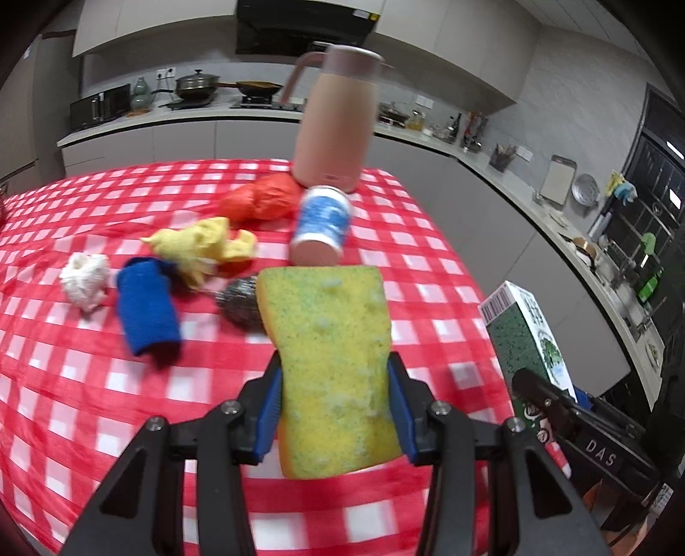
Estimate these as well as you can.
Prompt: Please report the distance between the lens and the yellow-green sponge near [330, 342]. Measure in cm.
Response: 11.2 centimeters

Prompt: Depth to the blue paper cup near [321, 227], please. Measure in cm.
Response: 25.4 centimeters

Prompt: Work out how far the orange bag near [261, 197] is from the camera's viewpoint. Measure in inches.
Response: 12.0 inches

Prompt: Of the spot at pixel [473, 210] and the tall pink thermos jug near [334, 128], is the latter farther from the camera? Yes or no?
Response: no

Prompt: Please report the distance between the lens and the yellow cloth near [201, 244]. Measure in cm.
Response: 21.3 centimeters

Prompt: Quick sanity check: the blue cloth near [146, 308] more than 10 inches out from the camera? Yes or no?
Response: no

